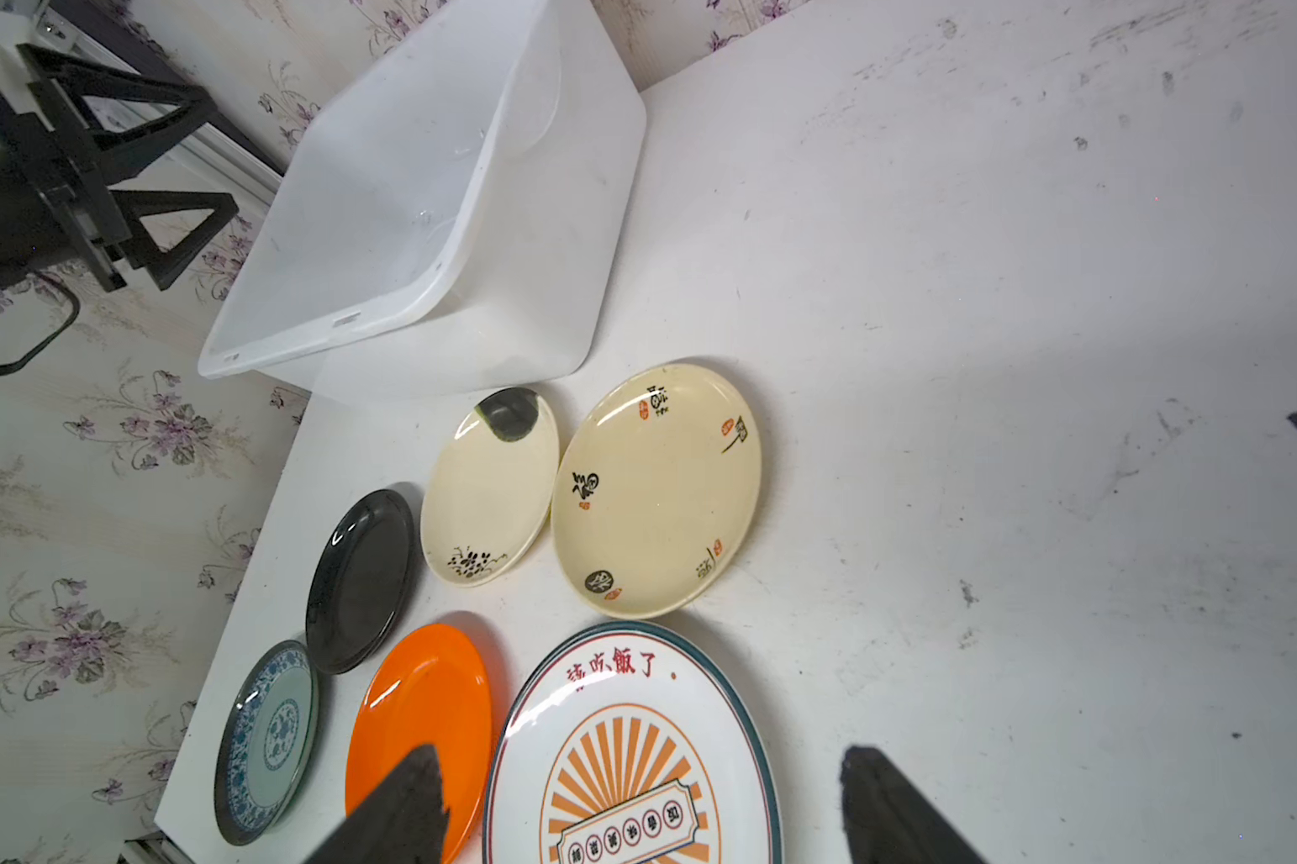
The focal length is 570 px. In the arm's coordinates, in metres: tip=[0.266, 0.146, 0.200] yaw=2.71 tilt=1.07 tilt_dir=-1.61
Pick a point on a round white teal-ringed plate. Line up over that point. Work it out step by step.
Round white teal-ringed plate: at (634, 832)
Spot straight below the gripper: (896, 767)
Gap right in the picture ≈ -0.131 m
Gap up in the picture ≈ -0.027 m
Picture right, in the arm's axes = (cos(yaw), sin(yaw)) = (cos(2.71), sin(2.71)) = (-0.908, 0.418)
Picture up, in the arm's axes = (-sin(yaw), cos(yaw)) = (-0.418, -0.908)
Move = gap right × picture right + gap up × picture up = -0.131 × (-0.908, 0.418) + (-0.027) × (-0.418, -0.908) = (0.130, -0.030) m
Goal = tip + move = (0.266, 0.146) + (0.130, -0.030) = (0.396, 0.116) m
Distance to move = √(0.130² + (-0.030)²) = 0.133 m
Lined up to begin with (within 0.02 m)? 0.133 ≥ 0.02, so no
